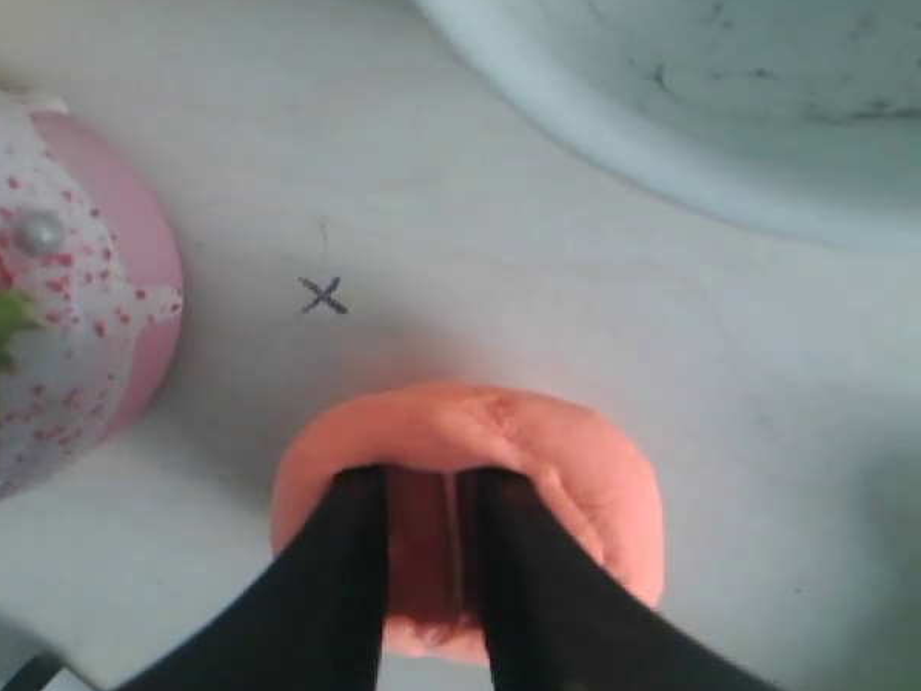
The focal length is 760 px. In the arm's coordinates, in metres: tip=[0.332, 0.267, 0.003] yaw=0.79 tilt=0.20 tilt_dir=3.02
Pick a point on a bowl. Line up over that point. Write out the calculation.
Bowl: pixel (752, 96)
Spot straight below the gripper: (435, 521)
Gap right in the image ≈ 0.045 m
Gap up in the image ≈ 0.066 m
Image right, in the arm's axes = (cos(yaw), sin(yaw)) = (cos(0.79), sin(0.79)) = (0.704, 0.710)
Image up, in the arm's axes = (-sin(yaw), cos(yaw)) = (-0.710, 0.704)
Move = gap right × image right + gap up × image up = 0.045 × (0.704, 0.710) + 0.066 × (-0.710, 0.704) = (-0.015, 0.078) m
New position = tip + move = (0.332, 0.267) + (-0.015, 0.078) = (0.317, 0.345) m
Length of the move = √((-0.015)² + 0.078²) = 0.079 m
Lined up before moving (within 0.02 m)? 0.079 ≥ 0.02, so no
